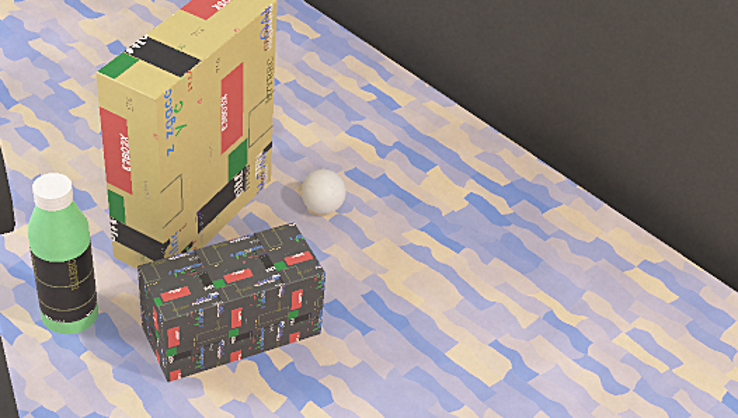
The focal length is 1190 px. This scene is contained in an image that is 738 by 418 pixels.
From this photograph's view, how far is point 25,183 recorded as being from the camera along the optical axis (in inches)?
45.21

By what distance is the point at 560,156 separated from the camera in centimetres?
125.2

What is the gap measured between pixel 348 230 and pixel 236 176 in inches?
4.73

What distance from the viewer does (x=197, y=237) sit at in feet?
3.561

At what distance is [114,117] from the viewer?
964mm

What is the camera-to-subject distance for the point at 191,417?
37.97 inches

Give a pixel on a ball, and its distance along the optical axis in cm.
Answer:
[323,191], 112.2 cm

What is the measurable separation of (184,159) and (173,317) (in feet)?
0.473

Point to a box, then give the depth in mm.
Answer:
[188, 124], 986 mm

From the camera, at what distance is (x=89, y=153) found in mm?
1187

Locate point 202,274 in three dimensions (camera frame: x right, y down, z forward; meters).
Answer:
(-0.136, 0.053, 0.973)

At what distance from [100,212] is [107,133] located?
0.539ft

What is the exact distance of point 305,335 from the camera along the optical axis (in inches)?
40.60

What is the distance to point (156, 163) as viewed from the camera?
3.184 ft

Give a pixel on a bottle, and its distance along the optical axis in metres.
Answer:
(62,257), 0.953 metres

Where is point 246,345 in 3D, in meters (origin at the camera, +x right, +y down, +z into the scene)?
(-0.104, 0.116, 1.003)
